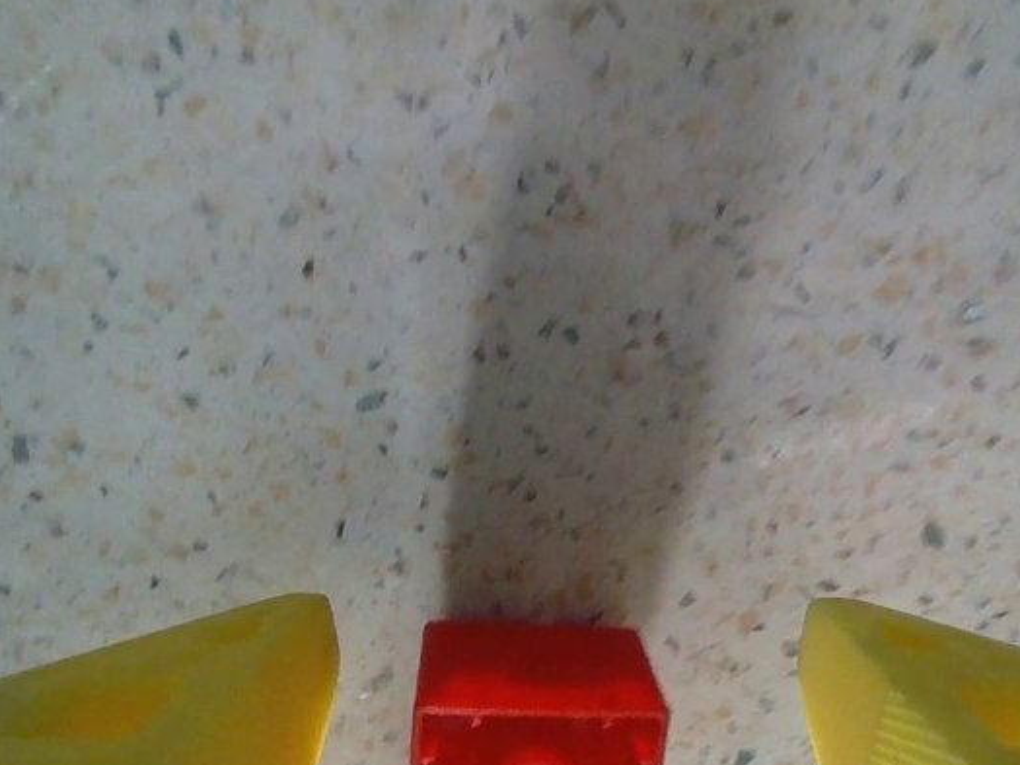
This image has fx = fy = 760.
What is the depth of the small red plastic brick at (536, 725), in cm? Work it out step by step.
Actual size ~ 3.1 cm
Edges: (413, 721), (665, 730)
Size in the image = sqrt((665 - 413)**2 + (730 - 721)**2) = 252 px
Depth = focal length * actual size / size in the image = 760 * 3.1 / 252 = 9.3 cm
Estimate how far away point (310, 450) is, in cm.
10.6
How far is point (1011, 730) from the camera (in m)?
0.071
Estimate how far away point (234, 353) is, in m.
0.102
